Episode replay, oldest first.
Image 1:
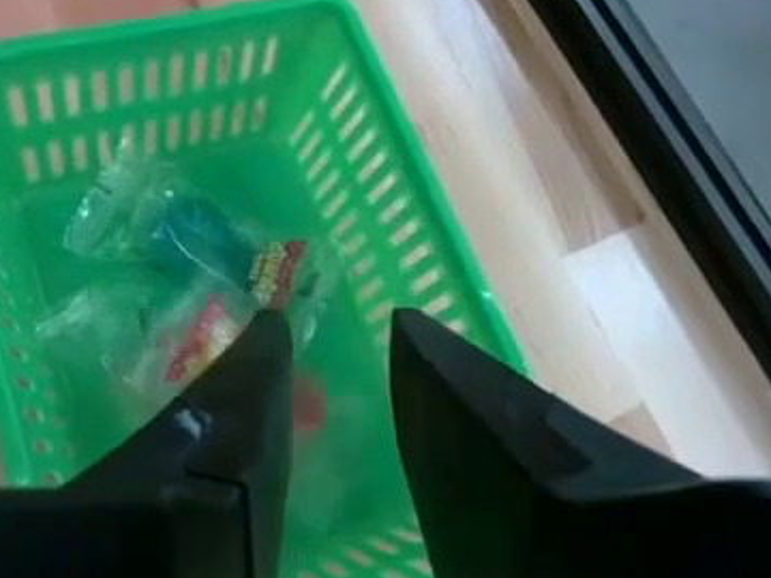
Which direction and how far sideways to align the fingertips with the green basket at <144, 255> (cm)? 5.3 centimeters left.
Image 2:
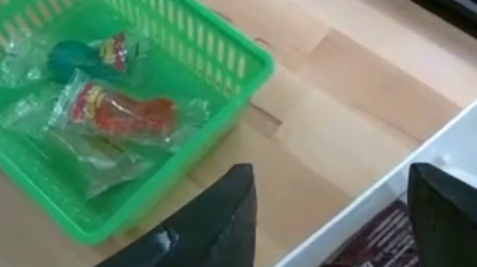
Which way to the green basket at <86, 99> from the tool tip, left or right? Left.
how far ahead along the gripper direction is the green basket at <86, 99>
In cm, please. 13.1 centimeters.
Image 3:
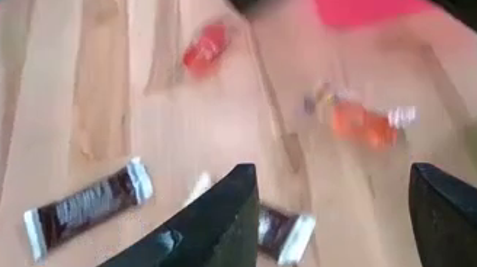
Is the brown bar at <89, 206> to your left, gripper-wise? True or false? True.
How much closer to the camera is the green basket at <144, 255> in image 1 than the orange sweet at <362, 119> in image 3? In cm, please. 10.2 centimeters.
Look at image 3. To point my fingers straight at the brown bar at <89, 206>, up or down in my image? Down.
